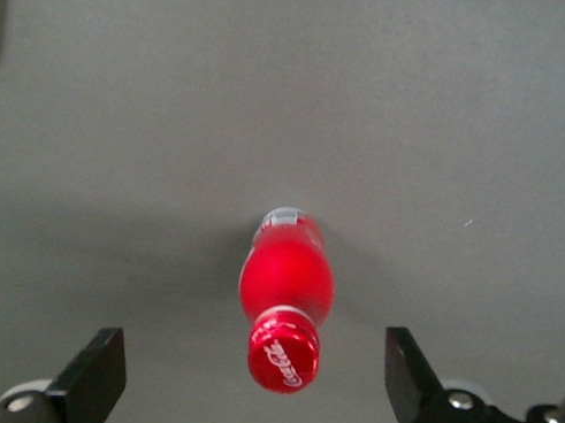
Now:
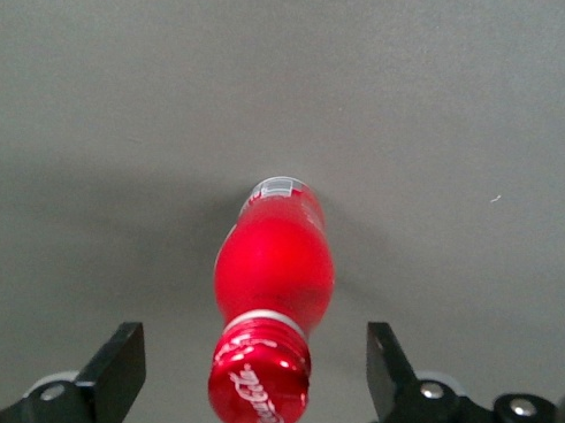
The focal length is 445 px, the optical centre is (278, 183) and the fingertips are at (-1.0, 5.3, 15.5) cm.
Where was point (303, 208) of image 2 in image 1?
[307, 233]
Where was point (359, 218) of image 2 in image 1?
[353, 242]
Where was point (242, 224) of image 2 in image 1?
[258, 246]
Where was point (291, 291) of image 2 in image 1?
[303, 294]
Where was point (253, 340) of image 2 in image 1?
[278, 324]
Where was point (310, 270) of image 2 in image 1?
[315, 280]
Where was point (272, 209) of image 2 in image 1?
[282, 234]
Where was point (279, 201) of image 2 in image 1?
[287, 228]
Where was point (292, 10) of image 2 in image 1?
[293, 70]
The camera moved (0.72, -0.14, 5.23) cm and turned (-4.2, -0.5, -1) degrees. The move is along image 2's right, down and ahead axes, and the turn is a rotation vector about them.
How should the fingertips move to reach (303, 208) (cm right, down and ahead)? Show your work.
Match in image 1: (307, 233)
Lens distortion: small
Without the rotation = (307, 233) rotated by (4.2, 0.5, 1) degrees = (310, 201)
Disparity in x = 310 − 303 = 7 px, too small to triangulate
Depth ≈ 23.2 cm
Right of the camera = (x − centre x) × depth ÷ focal length = (303 − 278) × 23.2 ÷ 445 = 1.3 cm
Down from the camera = (y − centre y) × depth ÷ focal length = (208 − 183) × 23.2 ÷ 445 = 1.3 cm
Offset = (right, down, depth) − fingertips = (1.3, 1.3, 23.2) − (-1.0, 5.3, 15.5) = (2.3, -4.0, 7.7) cm
Between the fingers? no
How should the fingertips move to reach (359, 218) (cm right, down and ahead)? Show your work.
Match in image 1: (353, 242)
Lens distortion: small
Without the rotation = (353, 242) rotated by (4.2, 0.5, 1) degrees = (356, 210)
Disparity in y = 210 − 218 = -8 px, too small to triangulate
Depth ≈ 29.7 cm
Right of the camera = (x − centre x) × depth ÷ focal length = (359 − 278) × 29.7 ÷ 445 = 5.4 cm
Down from the camera = (y − centre y) × depth ÷ focal length = (218 − 183) × 29.7 ÷ 445 = 2.3 cm
Offset = (right, down, depth) − fingertips = (5.4, 2.3, 29.7) − (-1.0, 5.3, 15.5) = (6.4, -3.0, 14.2) cm
Between the fingers? no
